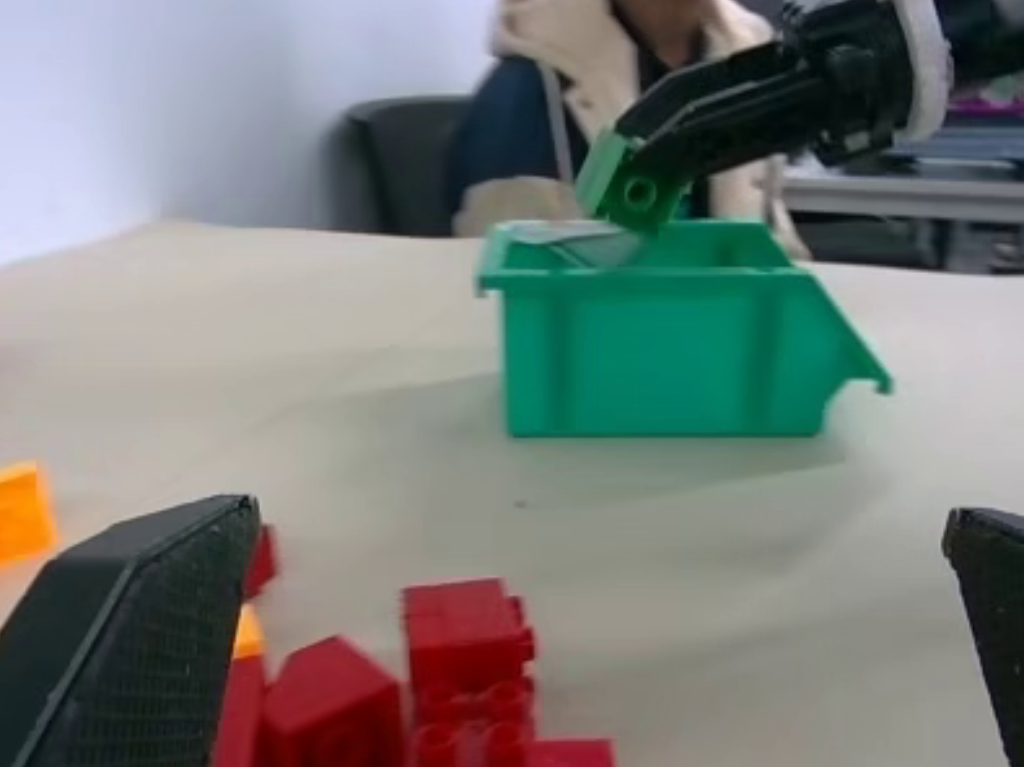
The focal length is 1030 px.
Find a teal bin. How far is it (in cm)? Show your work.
Pixel: (760, 366)
Edges: (504, 329), (851, 329)
Size in pixels = 851 − 504 = 347 px
True size ≈ 14.4 cm
Distance from the camera = focal length × true size / size in pixels = 1030 × 14.4 / 347 = 42.7 cm
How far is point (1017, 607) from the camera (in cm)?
9.0
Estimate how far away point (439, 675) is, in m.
0.26
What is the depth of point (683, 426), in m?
0.45
